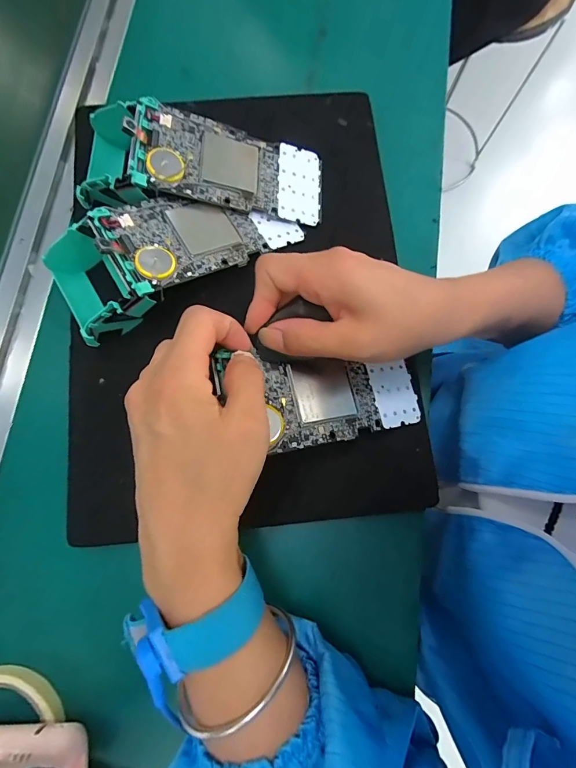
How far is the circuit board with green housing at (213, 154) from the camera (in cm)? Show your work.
Endpoints: (91, 151), (321, 169)
Real size ≈ 17.2 cm
Size in the image = √((321 − 91)² + (169 − 151)²) = 231 px
Focal length ≈ 360 px
Depth = focal length × real size / size in the image = 360 × 17.2 / 231 = 26.8 cm
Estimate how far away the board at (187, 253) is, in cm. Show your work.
Endpoints: (81, 336), (296, 223)
Real size ≈ 16.7 cm
Size in the image = √((296 − 81)² + (336 − 223)²) = 243 px
Depth = focal length × real size / size in the image = 360 × 16.7 / 243 = 24.7 cm
